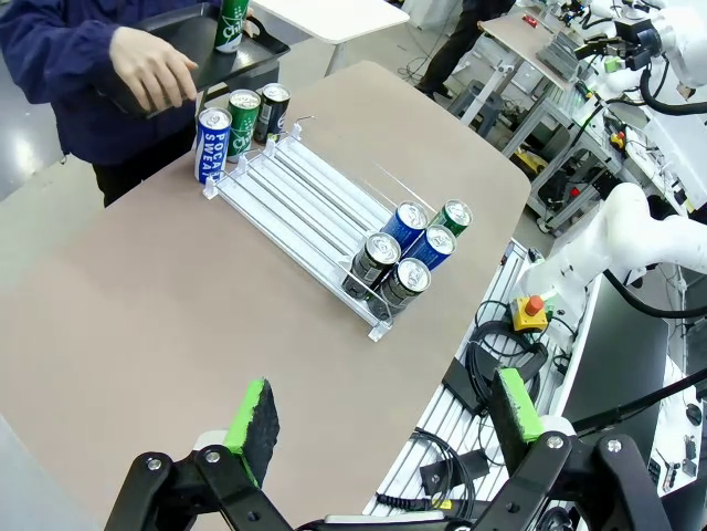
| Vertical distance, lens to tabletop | 545 millimetres |
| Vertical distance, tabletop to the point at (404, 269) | 124 millimetres |
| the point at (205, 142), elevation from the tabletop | 95 millimetres |
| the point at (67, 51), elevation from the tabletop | 231 millimetres |
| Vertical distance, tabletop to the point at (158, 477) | 436 millimetres |
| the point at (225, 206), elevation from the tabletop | 0 millimetres |
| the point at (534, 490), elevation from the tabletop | 474 millimetres |
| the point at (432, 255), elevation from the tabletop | 123 millimetres |
